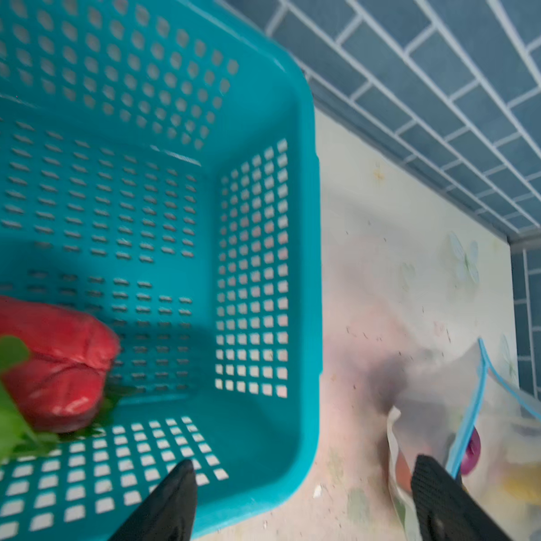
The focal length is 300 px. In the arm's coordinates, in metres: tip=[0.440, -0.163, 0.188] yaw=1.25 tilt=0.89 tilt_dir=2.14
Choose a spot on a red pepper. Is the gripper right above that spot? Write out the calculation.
Red pepper: pixel (55, 361)
Where the gripper would land: (163, 407)
Error right in the picture ~ -0.064 m
Error up in the picture ~ 0.031 m
Picture right, in the arm's axes = (cos(yaw), sin(yaw)) = (cos(1.25), sin(1.25)) = (0.315, 0.949)
Picture up, in the arm's axes = (-sin(yaw), cos(yaw)) = (-0.949, 0.315)
Move = error right * picture right + error up * picture up = -0.064 * (0.315, 0.949) + 0.031 * (-0.949, 0.315) = (-0.050, -0.051) m
Target = tip + move = (0.440, -0.163) + (-0.050, -0.051) = (0.390, -0.214) m
Distance to move = sqrt((-0.050)**2 + (-0.051)**2) = 0.071 m
Lined up (within 0.02 m)? 0.071 >= 0.02, so no
